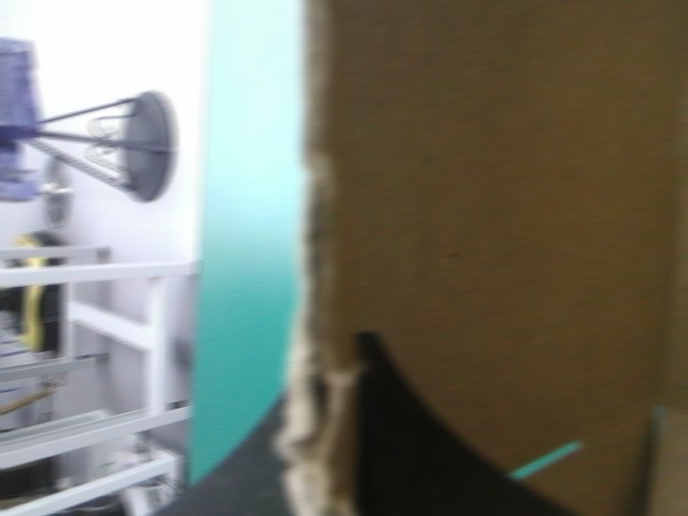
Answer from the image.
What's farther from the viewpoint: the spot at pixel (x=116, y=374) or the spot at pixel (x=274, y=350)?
spot at pixel (x=116, y=374)
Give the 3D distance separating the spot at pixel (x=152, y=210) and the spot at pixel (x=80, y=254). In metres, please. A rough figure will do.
0.7
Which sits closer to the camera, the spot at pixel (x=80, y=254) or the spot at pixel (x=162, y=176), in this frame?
spot at pixel (x=162, y=176)
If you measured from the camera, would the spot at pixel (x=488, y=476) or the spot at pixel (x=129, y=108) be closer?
spot at pixel (x=488, y=476)
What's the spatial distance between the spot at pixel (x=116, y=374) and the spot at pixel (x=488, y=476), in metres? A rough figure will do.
3.1
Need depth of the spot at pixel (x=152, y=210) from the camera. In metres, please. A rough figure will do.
2.7
